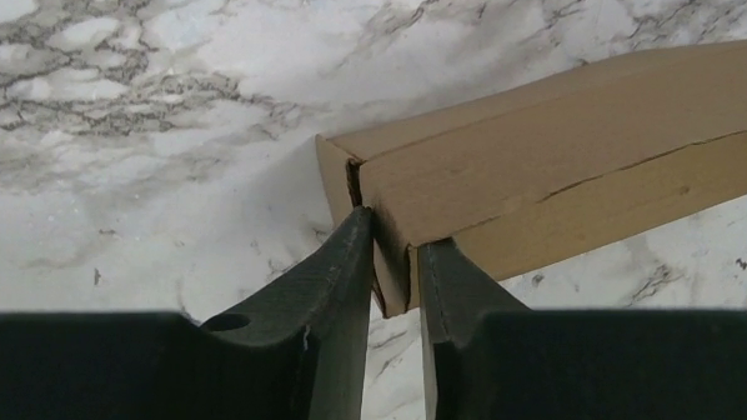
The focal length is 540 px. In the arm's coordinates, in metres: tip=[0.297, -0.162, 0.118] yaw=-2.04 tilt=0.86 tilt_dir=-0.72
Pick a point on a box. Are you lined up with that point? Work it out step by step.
Box: at (542, 169)
Going straight down, the gripper lands at: (394, 218)
Offset right in the picture ~ 0.039 m
Offset up in the picture ~ 0.014 m
Picture right, in the arm's axes = (cos(yaw), sin(yaw)) = (cos(-2.04), sin(-2.04)) = (-0.452, -0.892)
Picture up, in the arm's axes = (-sin(yaw), cos(yaw)) = (0.892, -0.452)
Move = offset right * picture right + offset up * picture up = 0.039 * (-0.452, -0.892) + 0.014 * (0.892, -0.452) = (-0.005, -0.041) m
New position = tip + move = (0.297, -0.162) + (-0.005, -0.041) = (0.292, -0.203) m
Distance to move = sqrt((-0.005)**2 + (-0.041)**2) = 0.041 m
Lined up (within 0.02 m)? 0.041 >= 0.02, so no
